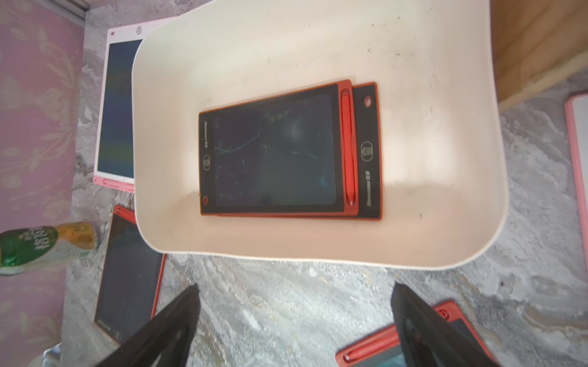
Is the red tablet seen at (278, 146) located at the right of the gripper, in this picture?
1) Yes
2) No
2) No
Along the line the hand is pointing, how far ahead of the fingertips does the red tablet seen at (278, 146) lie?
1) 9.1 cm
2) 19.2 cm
2) 19.2 cm
